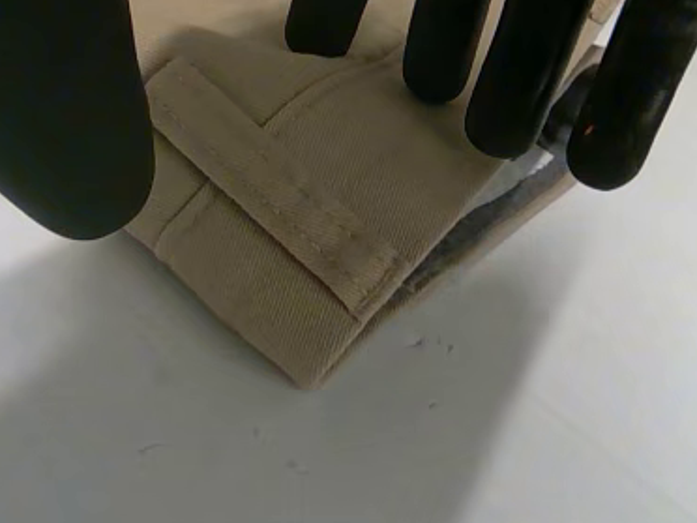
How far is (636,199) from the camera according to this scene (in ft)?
0.782

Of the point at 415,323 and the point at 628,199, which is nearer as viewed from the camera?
the point at 415,323

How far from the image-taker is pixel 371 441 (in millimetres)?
140

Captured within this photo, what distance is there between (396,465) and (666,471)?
0.068 meters

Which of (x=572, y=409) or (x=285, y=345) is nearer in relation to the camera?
(x=285, y=345)

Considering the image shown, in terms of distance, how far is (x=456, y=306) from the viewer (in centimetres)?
17.3

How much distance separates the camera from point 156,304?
13.9 cm

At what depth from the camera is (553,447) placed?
15.7 centimetres

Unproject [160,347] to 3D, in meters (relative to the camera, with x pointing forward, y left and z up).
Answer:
(0.135, 0.034, -0.015)

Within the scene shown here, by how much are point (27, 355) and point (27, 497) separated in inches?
0.94

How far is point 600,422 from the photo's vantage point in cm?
16.7

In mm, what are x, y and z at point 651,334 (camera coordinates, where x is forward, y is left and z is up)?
(194, -80, -19)

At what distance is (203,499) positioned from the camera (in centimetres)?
12.1

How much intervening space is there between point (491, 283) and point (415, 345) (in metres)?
0.034

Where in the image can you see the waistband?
(268,190)

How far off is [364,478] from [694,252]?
14.7cm

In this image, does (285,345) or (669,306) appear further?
(669,306)

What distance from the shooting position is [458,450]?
0.146 m
